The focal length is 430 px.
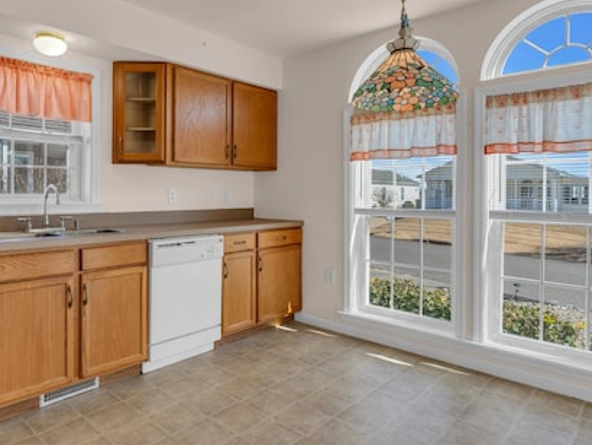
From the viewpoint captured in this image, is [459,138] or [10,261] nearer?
[10,261]

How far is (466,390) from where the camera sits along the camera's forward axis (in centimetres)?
295

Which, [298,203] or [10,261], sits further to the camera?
[298,203]

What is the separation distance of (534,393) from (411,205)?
1479mm

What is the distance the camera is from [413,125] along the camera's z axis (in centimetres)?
344

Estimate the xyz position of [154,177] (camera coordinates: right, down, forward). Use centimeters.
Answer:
(-122, -39, 357)

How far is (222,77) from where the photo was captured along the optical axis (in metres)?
3.69

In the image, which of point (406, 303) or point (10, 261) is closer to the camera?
point (10, 261)

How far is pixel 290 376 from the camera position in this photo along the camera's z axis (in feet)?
9.92

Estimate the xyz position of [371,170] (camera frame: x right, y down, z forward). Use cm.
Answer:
(63, -46, 385)

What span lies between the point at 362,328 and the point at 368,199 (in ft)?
3.61

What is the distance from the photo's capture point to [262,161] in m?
4.14

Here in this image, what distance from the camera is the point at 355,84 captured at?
3759 mm

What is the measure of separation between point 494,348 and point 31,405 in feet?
9.74

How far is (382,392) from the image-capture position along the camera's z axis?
2864 mm

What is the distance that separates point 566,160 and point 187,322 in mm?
2753

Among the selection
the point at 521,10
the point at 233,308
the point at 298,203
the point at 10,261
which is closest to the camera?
the point at 10,261

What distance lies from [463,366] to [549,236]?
107 centimetres

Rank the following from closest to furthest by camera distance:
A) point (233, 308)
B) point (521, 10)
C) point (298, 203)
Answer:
point (521, 10), point (233, 308), point (298, 203)

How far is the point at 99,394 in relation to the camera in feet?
8.64

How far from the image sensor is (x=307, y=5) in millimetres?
3007

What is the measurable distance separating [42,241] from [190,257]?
1058mm

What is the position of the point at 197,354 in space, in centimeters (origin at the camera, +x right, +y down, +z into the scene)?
(-77, 100, 330)
